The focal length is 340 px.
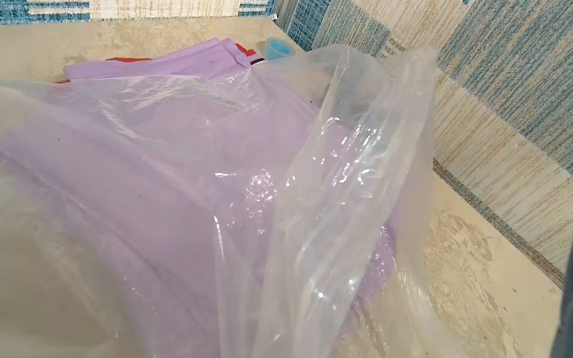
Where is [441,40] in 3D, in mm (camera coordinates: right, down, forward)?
(242, -202, 537)

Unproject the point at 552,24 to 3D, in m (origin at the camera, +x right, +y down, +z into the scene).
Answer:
(0.339, -0.185, 0.437)

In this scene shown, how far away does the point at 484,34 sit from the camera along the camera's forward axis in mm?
494

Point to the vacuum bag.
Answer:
[346,190]

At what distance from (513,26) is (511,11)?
0.018m

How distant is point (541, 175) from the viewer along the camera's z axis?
0.483 meters

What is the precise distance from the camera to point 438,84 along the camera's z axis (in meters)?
0.555

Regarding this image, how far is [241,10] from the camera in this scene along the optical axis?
2.141 feet

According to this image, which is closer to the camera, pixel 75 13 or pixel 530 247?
pixel 75 13

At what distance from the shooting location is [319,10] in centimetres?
67.5

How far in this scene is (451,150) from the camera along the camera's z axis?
0.567 metres

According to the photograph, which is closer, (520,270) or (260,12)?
(520,270)

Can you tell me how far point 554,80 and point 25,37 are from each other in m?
0.647

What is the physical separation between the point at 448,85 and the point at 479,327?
0.348 meters

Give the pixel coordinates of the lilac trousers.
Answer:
(156, 69)

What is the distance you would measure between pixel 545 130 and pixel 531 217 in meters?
0.122

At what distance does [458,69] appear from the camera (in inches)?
20.83

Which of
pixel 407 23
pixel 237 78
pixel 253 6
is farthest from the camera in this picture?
pixel 253 6

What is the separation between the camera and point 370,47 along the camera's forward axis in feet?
2.041
